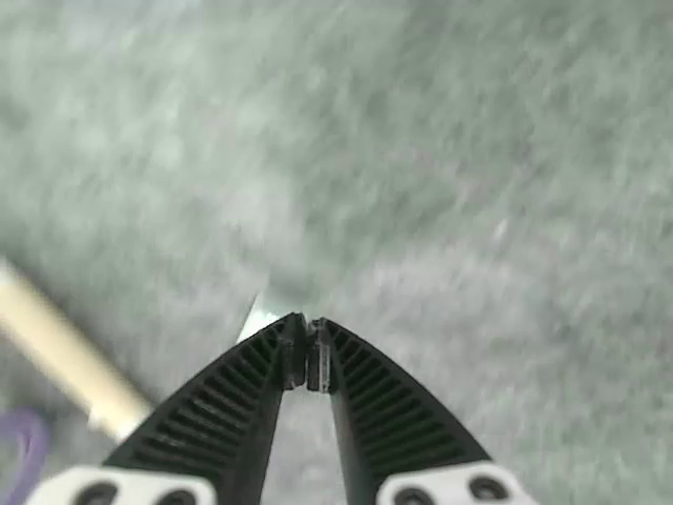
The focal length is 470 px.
The distance between the lens and the spot at pixel (302, 246) is 5.4 inches.
The camera sees the spot at pixel (361, 321) at a depth of 5.8 inches.
The distance from the camera to the spot at pixel (405, 257) comes out to 5.5 inches.
Of the spot at pixel (388, 305) and the spot at pixel (273, 400), the camera is farther from the spot at pixel (388, 305).
The depth at the spot at pixel (461, 147) is 5.0 inches.
The distance from the camera to the spot at pixel (459, 37) is 4.6 inches.
